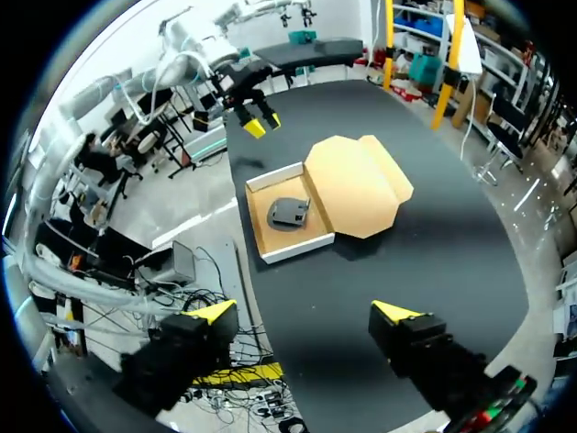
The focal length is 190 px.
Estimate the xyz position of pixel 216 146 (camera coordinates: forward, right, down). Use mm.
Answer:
(1680, -693, -682)

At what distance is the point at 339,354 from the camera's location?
0.900ft

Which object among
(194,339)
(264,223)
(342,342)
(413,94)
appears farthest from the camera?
(413,94)

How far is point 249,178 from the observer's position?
1.677 feet

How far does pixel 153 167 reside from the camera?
6.891 ft

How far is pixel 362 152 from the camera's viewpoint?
0.401m

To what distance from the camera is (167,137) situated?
2.328 metres

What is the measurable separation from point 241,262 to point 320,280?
94.2 centimetres

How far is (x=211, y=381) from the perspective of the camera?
2.679 ft

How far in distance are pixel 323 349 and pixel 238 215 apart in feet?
3.993

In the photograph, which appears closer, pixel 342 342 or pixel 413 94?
pixel 342 342

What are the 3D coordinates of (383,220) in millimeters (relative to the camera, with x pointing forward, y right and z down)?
(323, 175, 6)

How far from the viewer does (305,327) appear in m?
0.312

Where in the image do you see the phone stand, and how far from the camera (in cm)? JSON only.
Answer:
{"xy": [290, 212], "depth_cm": 41.0}

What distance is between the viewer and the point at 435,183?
1.307 ft

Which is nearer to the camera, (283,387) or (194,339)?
(194,339)

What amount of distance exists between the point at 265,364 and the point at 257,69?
1.232 metres

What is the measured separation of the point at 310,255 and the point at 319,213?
0.096m

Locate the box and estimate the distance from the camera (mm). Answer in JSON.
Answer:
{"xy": [358, 183], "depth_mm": 375}
